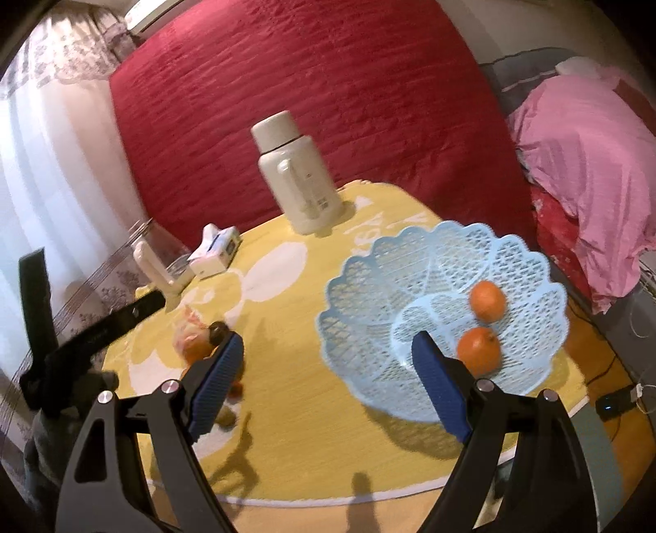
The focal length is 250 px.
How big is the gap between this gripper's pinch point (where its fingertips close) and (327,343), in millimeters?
66

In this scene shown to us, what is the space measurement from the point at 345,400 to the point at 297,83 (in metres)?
1.068

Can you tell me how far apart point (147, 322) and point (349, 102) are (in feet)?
3.286

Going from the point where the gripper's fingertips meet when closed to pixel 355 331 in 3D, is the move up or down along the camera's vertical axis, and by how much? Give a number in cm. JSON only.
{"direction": "down", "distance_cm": 2.2}

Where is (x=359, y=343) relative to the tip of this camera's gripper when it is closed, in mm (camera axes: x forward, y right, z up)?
(89, 30, -31)

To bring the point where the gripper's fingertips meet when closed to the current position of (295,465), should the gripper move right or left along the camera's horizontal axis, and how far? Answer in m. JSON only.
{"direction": "left", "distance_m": 0.026}

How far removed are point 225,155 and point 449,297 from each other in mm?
1016

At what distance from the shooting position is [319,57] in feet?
2.506

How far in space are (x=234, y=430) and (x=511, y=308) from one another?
0.994ft

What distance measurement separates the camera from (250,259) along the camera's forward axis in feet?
1.706

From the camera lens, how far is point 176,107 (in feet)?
2.746

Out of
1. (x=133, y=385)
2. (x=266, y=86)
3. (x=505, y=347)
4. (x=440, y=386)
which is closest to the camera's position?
(x=440, y=386)

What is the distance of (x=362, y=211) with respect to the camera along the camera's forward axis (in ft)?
1.586

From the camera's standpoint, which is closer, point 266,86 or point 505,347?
point 505,347

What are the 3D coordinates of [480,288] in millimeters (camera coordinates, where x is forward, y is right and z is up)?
(196, 140, -18)

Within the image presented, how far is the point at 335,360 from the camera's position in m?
0.180

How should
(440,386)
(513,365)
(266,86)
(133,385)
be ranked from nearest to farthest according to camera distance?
(440,386), (513,365), (133,385), (266,86)

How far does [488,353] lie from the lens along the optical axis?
0.151 metres

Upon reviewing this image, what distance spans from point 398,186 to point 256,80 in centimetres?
74.8

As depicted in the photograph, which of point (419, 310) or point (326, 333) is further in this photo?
point (419, 310)

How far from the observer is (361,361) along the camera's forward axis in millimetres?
198

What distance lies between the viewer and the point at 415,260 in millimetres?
272

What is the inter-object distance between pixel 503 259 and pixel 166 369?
1.651 feet

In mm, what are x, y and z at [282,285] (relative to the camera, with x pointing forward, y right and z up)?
(396, -68, -26)

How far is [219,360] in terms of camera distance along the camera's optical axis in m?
0.090

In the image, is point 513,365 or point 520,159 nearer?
point 513,365

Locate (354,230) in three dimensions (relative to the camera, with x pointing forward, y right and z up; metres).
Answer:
(0.437, 0.050, 0.066)
